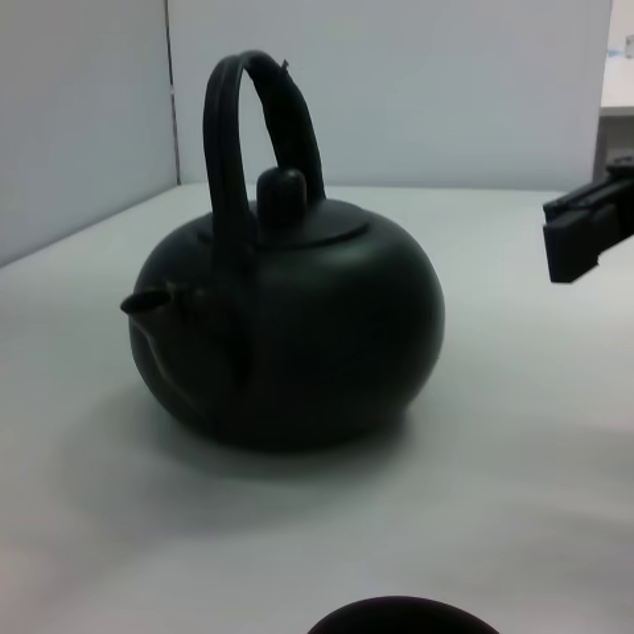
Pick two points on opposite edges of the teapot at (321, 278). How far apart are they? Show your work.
Real size ≈ 11.6 cm
Opposite edges: (184, 225), (443, 325)
Size in the image = √((443 - 184)² + (325 - 225)²) = 278 px
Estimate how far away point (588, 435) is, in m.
0.330
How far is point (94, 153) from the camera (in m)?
0.699
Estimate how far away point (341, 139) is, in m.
0.767
